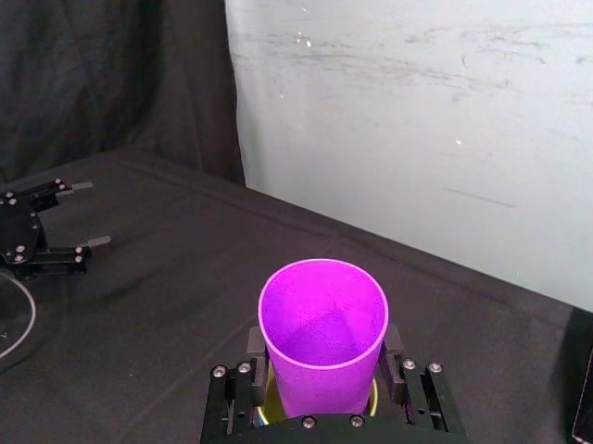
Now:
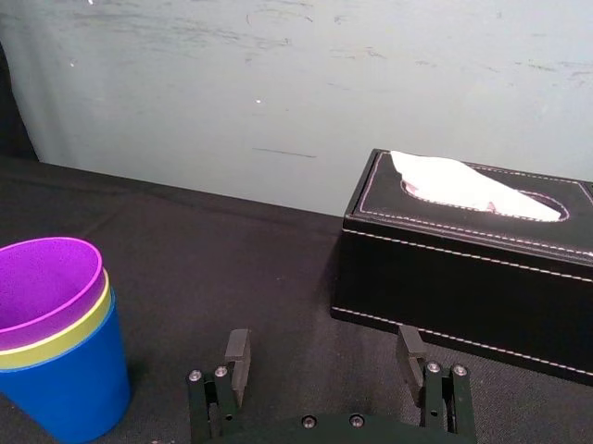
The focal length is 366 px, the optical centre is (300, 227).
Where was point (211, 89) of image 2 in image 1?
[409, 126]
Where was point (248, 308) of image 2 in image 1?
[464, 402]
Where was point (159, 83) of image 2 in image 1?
[357, 117]
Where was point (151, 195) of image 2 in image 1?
[354, 242]
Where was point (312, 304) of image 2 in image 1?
[540, 418]
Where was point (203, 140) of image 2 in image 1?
[390, 173]
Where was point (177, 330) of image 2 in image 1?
[391, 408]
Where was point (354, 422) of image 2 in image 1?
on the gripper
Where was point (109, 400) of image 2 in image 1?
out of view
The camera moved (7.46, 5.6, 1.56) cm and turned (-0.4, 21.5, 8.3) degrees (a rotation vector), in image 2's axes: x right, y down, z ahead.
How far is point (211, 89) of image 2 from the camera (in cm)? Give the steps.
In image 1: (409, 126)
Lens distortion: small
Without the rotation = (409, 126) rotated by (0.4, -21.5, -8.3) degrees = (254, 122)
Parallax in x = 254 - 211 = 43 px
Pixels from centre = 254 - 300 = -46 px
Depth = (focal length * move right - pixels from centre * move ahead) / parallax = (366 * 7.46 - (-46) * 1.56) / 43 = (2730.36 - (-71.76)) / 43 = 2802.12 / 43 = 65.2 cm
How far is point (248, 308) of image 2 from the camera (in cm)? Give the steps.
In image 1: (464, 402)
Lens distortion: small
Without the rotation = (464, 402) rotated by (0.4, -21.5, -8.3) degrees = (337, 369)
Parallax in x = 337 - 248 = 89 px
Pixels from centre = 337 - 300 = 37 px
Depth = (focal length * move right - pixels from centre * move ahead) / parallax = (366 * 7.46 - 37 * 1.56) / 89 = (2730.36 - 57.72) / 89 = 2672.64 / 89 = 30.0 cm
